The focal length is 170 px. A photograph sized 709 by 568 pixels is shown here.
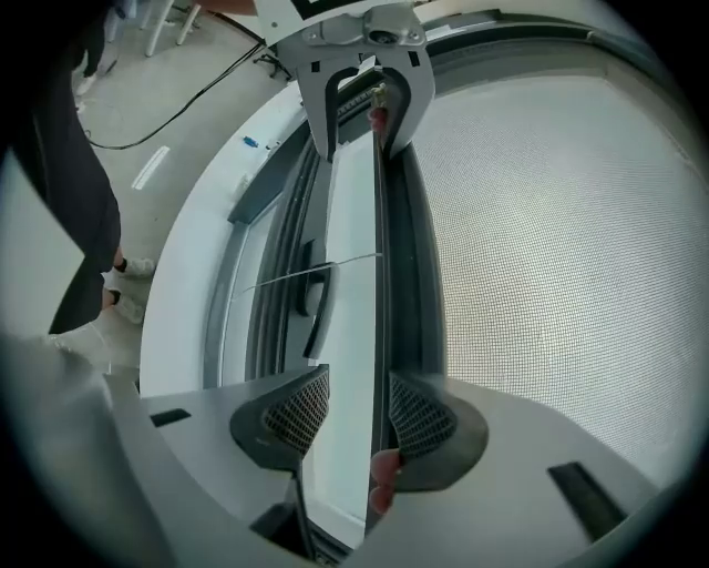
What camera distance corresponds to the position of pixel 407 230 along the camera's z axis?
0.13 m

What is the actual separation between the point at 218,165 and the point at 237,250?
1.668 feet

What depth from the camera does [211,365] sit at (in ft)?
1.81

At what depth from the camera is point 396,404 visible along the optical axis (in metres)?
0.09

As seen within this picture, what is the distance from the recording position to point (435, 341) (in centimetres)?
10.3

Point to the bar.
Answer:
(379, 221)

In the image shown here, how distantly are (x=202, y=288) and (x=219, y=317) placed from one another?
0.526 ft

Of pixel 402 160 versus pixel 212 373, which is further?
pixel 212 373

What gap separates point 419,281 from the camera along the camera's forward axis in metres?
0.12

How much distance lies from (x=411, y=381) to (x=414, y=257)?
83 mm

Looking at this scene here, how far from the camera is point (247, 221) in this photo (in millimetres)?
721

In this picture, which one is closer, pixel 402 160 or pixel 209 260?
pixel 402 160

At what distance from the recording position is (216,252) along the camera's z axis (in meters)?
0.66

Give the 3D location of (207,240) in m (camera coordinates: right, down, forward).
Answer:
(-0.717, -0.209, 0.629)

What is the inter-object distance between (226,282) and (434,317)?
2.840ft

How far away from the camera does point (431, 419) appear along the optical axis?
0.06 m

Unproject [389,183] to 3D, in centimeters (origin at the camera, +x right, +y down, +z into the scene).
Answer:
(2.9, -9.3, 14.0)

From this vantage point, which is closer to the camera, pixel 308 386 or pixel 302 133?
pixel 308 386
